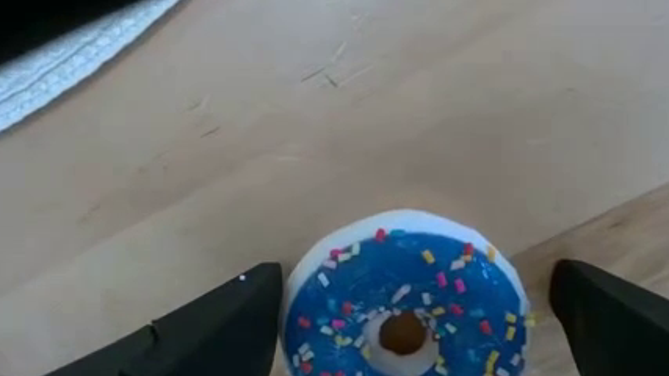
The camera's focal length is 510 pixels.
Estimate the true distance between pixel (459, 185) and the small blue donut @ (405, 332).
0.033 m
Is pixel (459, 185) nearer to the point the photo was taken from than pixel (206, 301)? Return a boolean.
False
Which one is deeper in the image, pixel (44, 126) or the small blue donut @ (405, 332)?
Pixel (44, 126)
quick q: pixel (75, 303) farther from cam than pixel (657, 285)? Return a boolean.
True
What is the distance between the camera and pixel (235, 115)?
0.111 m
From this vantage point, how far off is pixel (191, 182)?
0.117 m
